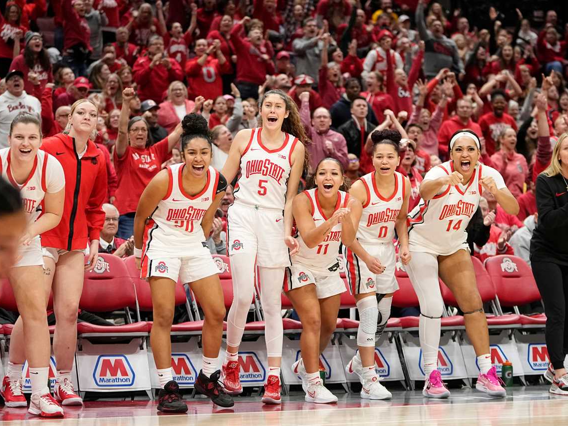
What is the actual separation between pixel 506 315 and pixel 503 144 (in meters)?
7.61

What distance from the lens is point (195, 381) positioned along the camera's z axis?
12671 mm

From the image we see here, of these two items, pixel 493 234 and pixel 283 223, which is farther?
pixel 493 234

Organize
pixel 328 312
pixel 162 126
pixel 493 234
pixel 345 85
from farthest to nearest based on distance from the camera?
pixel 345 85, pixel 162 126, pixel 493 234, pixel 328 312

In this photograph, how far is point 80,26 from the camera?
86.5 feet

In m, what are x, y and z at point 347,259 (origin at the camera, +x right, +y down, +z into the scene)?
(0.56, 0.41, 13.96)

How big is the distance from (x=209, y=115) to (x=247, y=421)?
1083 cm

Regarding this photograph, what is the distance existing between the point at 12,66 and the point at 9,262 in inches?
734

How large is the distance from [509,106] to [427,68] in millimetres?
3216

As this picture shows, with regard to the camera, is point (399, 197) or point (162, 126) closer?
point (399, 197)

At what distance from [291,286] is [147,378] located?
1.57 metres

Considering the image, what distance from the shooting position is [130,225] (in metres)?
17.8

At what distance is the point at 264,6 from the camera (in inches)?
1228

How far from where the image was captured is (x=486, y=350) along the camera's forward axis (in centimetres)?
1383

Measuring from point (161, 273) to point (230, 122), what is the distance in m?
9.50

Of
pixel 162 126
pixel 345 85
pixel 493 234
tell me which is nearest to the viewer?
pixel 493 234

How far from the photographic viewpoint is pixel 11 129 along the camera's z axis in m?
11.0

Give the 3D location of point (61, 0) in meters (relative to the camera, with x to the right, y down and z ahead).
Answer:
(-3.92, -3.73, 28.06)

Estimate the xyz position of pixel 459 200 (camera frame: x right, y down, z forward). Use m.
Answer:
(1.52, -0.11, 13.80)

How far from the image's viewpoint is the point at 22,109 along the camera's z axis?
63.6 ft

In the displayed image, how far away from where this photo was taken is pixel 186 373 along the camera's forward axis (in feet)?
45.9

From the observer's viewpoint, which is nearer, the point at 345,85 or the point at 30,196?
the point at 30,196

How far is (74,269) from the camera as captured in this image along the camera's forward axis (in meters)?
12.1
